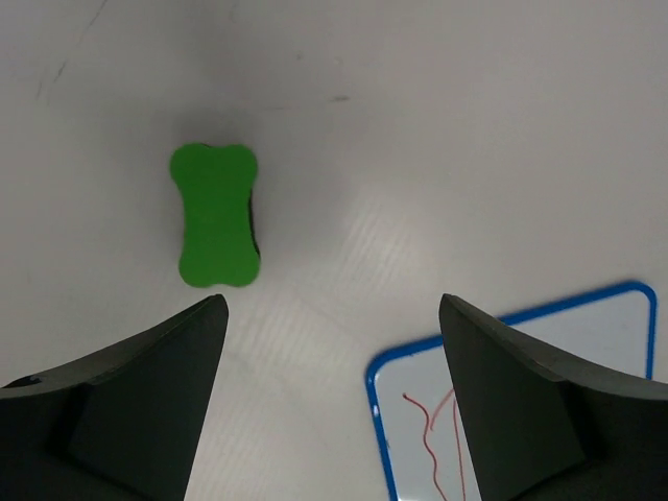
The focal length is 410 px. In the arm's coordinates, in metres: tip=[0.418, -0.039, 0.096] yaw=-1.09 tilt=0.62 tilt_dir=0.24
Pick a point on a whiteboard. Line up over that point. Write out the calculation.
Whiteboard: at (606, 326)
Spot straight below the gripper: (309, 248)
Gap right in the picture: about 0.194 m
Gap up in the picture: about -0.061 m
Picture right, in the arm's axes = (cos(yaw), sin(yaw)) = (cos(-1.09), sin(-1.09)) = (0.462, -0.887)
Picture up, in the arm's axes = (-sin(yaw), cos(yaw)) = (0.887, 0.462)
Move = gap right * picture right + gap up * picture up = 0.194 * (0.462, -0.887) + (-0.061) * (0.887, 0.462) = (0.036, -0.200) m
Goal = tip + move = (0.418, -0.039) + (0.036, -0.200) = (0.454, -0.239) m
Distance to move = sqrt(0.036^2 + (-0.200)^2) = 0.203 m
Lined up before the move (within 0.02 m)? 0.203 >= 0.02, so no
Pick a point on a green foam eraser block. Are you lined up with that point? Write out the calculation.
Green foam eraser block: at (214, 177)
Spot straight below the gripper: (309, 248)
Gap right in the picture: about -0.046 m
Gap up in the picture: about 0.040 m
Picture right, in the arm's axes = (cos(yaw), sin(yaw)) = (cos(-1.09), sin(-1.09)) = (0.462, -0.887)
Picture up, in the arm's axes = (-sin(yaw), cos(yaw)) = (0.887, 0.462)
Move = gap right * picture right + gap up * picture up = -0.046 * (0.462, -0.887) + 0.040 * (0.887, 0.462) = (0.014, 0.059) m
Goal = tip + move = (0.418, -0.039) + (0.014, 0.059) = (0.432, 0.020) m
Distance to move = sqrt(0.014^2 + 0.059^2) = 0.061 m
Lined up (within 0.02 m)? 0.061 >= 0.02, so no
